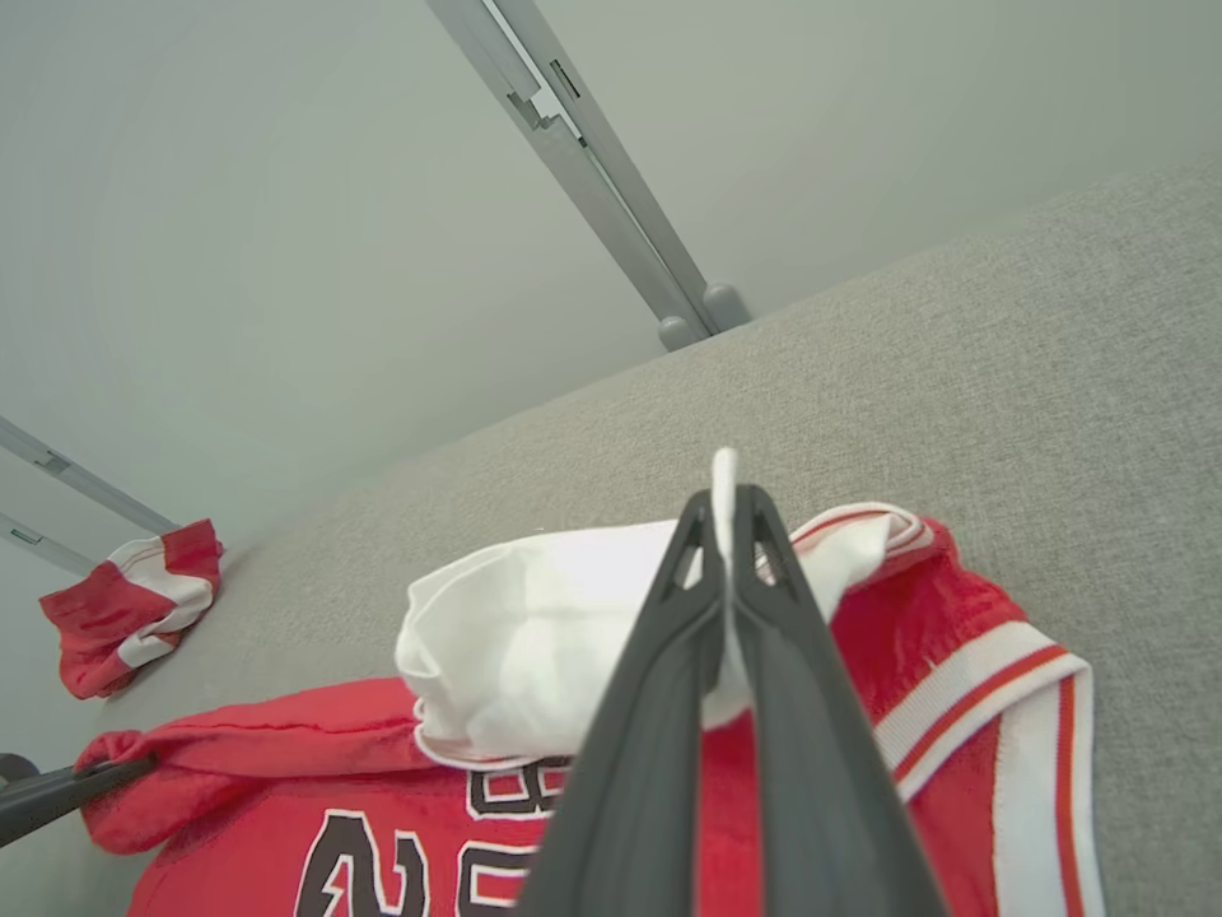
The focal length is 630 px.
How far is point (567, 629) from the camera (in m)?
0.135
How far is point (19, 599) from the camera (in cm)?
84.8
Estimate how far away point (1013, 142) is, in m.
0.555
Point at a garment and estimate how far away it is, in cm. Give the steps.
Pixel: (121, 615)
Edge pixels: (108, 558), (169, 652)
Size in the image = sqrt((169 - 108)**2 + (652 - 558)**2) = 112 px
True size ~ 8.5 cm
Depth = focal length * true size / size in the image = 630 * 8.5 / 112 = 47.8 cm
